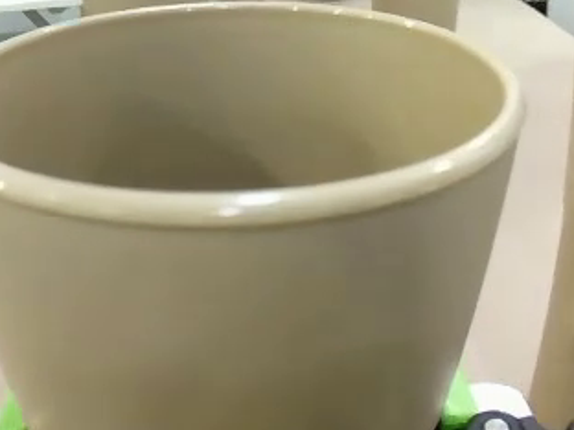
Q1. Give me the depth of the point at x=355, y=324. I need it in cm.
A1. 6.7cm

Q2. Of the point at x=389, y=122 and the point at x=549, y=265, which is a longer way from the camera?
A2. the point at x=549, y=265

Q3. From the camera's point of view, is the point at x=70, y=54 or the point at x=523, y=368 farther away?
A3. the point at x=523, y=368

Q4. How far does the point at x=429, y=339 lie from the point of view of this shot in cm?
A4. 7.7cm

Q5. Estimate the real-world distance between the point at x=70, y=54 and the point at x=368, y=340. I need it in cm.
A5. 7.0cm

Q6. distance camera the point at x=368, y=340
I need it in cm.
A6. 7.0cm

